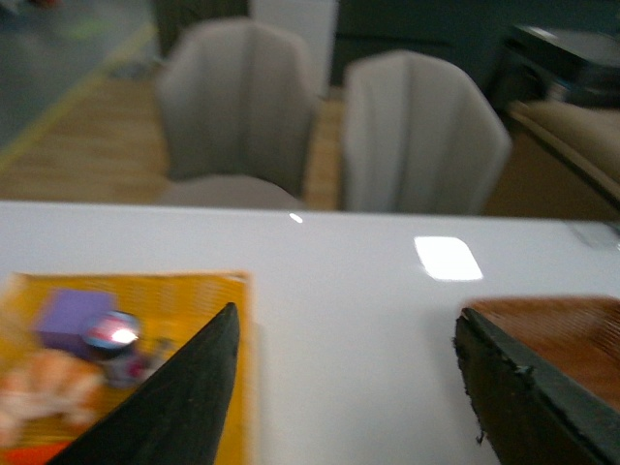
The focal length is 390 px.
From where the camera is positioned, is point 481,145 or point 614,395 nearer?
point 614,395

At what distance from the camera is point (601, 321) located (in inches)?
19.91

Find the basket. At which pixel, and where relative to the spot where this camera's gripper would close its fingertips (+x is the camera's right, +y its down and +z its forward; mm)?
[552, 328], offset (307, 97, 396)

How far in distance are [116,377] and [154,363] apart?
3.8 centimetres

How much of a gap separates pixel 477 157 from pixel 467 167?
0.035 meters

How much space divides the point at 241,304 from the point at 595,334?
468 mm

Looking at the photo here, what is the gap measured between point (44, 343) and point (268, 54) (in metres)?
0.899

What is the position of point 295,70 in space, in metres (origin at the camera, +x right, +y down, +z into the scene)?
(-0.036, -0.440, 1.012)

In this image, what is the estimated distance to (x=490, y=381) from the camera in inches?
3.24

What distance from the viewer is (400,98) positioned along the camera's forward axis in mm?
977

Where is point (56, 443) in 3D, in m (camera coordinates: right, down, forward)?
(-0.231, 0.188, 0.350)

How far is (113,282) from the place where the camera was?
0.435m

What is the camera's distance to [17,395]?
13.71 inches

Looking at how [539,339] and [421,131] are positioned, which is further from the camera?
[421,131]

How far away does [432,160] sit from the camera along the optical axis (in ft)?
3.437

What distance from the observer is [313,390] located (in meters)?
0.434

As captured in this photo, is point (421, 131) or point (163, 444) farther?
point (421, 131)

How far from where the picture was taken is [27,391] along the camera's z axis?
13.86 inches

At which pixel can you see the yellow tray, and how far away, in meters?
(209, 290), 0.456 meters
